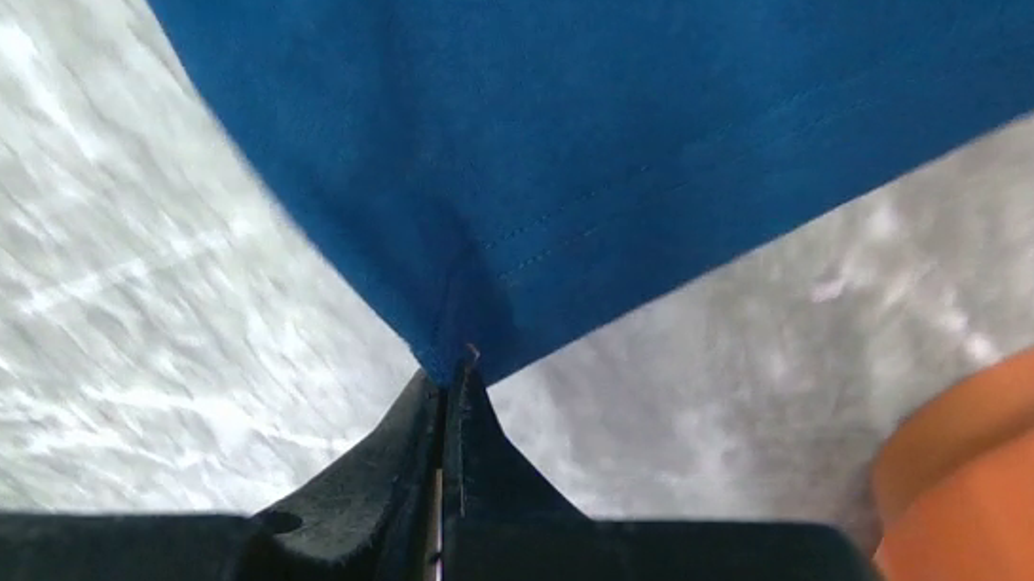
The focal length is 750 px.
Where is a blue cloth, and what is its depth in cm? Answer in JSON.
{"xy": [537, 76], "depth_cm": 13.6}
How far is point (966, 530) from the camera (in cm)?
15.9
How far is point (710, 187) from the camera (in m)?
0.15
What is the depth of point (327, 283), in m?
0.18
